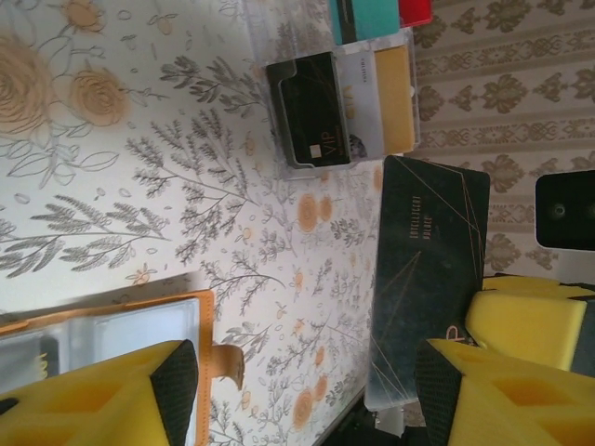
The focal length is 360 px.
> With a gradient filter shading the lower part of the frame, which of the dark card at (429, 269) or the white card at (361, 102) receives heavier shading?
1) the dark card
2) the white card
1)
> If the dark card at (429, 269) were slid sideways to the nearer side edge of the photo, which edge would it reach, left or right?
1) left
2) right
2)
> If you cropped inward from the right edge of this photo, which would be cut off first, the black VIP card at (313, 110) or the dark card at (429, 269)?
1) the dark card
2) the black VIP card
1)
